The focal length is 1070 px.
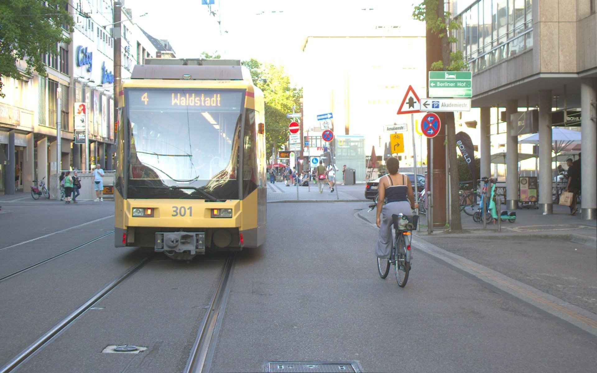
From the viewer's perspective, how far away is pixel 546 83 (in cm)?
2978

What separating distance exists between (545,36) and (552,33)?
0.34 meters

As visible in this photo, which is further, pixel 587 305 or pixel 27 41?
pixel 27 41

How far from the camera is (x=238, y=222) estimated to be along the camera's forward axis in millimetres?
15990

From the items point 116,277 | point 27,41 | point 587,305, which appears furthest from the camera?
point 27,41

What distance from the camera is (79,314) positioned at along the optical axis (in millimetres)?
11486

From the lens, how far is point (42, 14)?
3569 centimetres

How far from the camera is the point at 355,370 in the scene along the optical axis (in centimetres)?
827

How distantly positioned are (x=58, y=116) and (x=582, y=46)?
51.0 m

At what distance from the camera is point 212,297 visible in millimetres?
12941

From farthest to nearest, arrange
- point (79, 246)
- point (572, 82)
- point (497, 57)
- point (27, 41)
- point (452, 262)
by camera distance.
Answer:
point (497, 57)
point (27, 41)
point (572, 82)
point (79, 246)
point (452, 262)

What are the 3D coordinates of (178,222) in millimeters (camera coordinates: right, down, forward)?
(-1771, 595, 15904)

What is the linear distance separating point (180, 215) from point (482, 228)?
41.5ft

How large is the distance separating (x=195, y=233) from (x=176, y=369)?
826 centimetres

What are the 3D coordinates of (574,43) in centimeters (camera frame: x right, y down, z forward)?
(731, -365, 2802)

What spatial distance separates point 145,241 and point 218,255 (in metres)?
1.81

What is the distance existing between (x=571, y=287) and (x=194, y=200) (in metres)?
5.66

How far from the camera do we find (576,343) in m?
9.69

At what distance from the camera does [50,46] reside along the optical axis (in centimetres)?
3536

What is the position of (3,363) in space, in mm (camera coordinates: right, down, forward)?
(-2378, 1457, 8659)

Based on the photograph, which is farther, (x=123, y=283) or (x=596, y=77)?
(x=596, y=77)

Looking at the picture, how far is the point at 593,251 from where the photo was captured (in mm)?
19955

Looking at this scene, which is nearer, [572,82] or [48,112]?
[572,82]
